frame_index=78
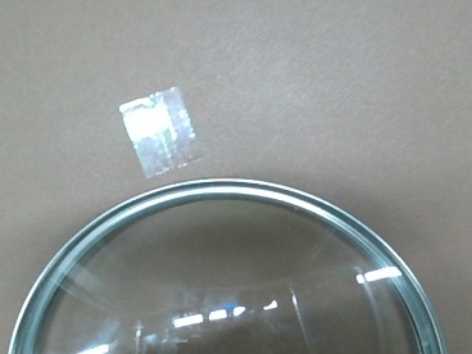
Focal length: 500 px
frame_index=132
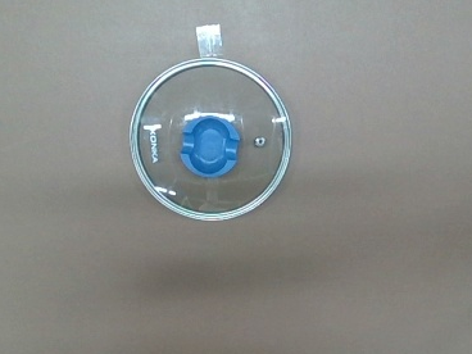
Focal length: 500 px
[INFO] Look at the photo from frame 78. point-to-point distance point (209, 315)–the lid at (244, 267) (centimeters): 2.4
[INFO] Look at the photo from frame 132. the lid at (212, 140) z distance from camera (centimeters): 49.2
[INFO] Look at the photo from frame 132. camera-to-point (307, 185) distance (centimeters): 54.8
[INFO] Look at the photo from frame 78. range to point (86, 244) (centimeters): 19.2
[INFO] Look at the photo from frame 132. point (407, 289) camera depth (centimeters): 56.9
